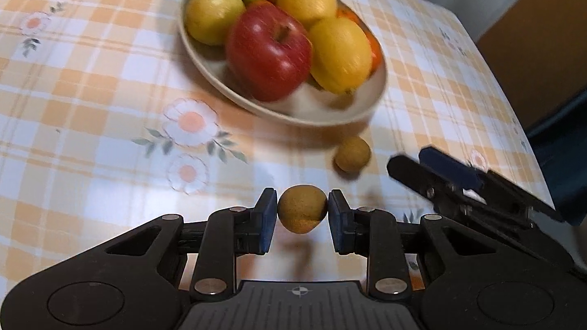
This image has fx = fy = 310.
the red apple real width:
6 centimetres
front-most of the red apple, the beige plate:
The red apple
